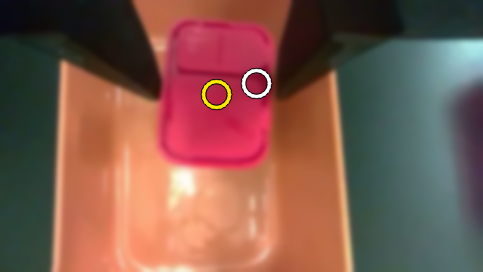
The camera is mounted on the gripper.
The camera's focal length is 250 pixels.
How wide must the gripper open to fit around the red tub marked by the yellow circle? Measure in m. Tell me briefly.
Approximately 0.046 m.
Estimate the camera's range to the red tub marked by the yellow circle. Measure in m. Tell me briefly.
It's 0.102 m away.
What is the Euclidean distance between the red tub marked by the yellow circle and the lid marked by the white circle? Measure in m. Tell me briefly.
My estimate is 0.017 m.
